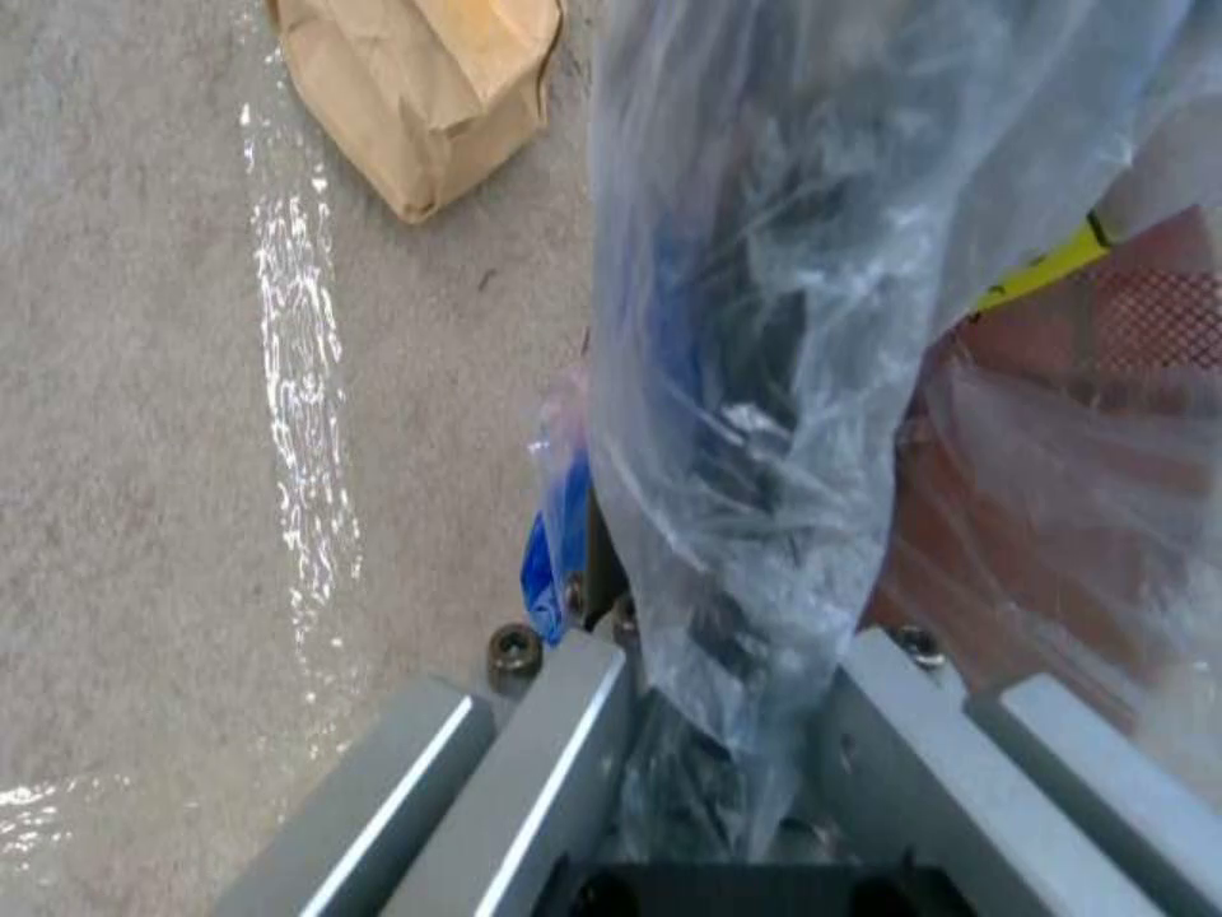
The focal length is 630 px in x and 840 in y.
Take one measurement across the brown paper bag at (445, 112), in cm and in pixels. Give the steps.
Real size: about 12.8 cm
Opposite edges: (311, 112), (546, 112)
Apparent size = 546 - 311 = 235 px
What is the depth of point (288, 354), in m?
0.355
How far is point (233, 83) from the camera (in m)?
0.342
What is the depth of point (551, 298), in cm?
39.0
